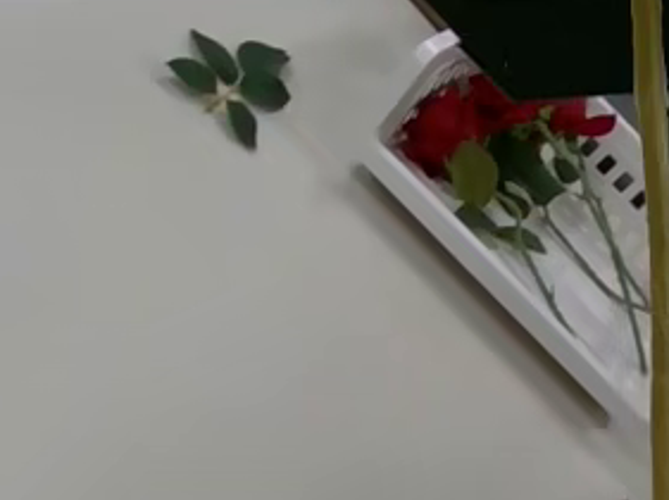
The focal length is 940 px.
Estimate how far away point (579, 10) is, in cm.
15.5
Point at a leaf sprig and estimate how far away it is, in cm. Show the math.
Pixel: (224, 82)
Endpoints: (191, 44), (279, 109)
Size in the image = sqrt((279 - 191)^2 + (109 - 44)^2) = 109 px
Physical size: about 8.6 cm
Depth = focal length * physical size / size in the image = 940 * 8.6 / 109 = 74.2 cm
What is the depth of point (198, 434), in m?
0.522
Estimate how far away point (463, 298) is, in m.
0.771
